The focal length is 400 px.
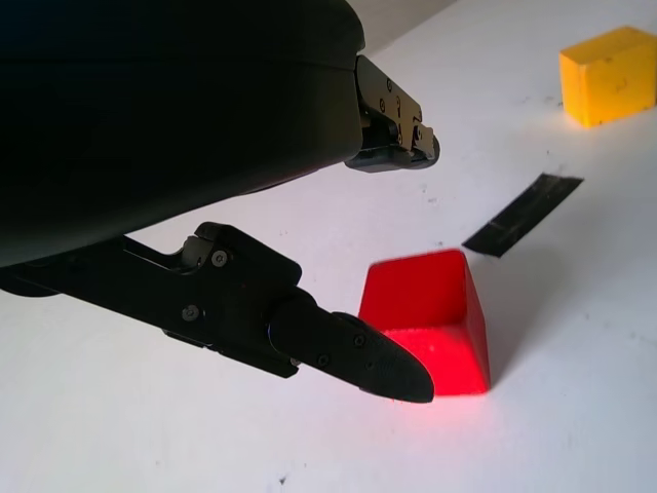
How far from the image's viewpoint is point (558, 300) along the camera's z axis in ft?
0.713

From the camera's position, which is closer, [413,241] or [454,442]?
[454,442]

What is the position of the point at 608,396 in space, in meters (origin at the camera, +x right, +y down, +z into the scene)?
(0.124, 0.067, 0.177)

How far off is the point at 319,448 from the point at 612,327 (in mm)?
159

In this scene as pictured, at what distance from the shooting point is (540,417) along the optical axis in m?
0.180

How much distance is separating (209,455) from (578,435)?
189 millimetres

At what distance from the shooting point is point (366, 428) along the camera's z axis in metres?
0.209

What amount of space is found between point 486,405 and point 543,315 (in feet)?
0.196

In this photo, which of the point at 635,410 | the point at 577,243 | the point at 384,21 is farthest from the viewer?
the point at 384,21

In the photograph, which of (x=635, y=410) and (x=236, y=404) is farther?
(x=236, y=404)

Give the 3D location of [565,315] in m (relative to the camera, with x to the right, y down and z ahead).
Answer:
(0.125, 0.037, 0.211)

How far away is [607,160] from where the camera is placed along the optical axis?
10.89 inches

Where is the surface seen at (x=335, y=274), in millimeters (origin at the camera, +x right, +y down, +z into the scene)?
(6, 22, 302)

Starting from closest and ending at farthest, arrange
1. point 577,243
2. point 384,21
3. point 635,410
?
point 635,410 < point 577,243 < point 384,21

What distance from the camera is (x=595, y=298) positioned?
8.30 inches

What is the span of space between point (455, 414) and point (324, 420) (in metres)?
0.070

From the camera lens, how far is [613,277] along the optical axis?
214 mm

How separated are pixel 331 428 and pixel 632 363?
0.149m

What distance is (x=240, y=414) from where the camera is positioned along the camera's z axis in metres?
0.243

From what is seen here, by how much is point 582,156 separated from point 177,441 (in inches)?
13.24

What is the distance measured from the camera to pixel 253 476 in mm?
211

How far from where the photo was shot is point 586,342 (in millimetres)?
197
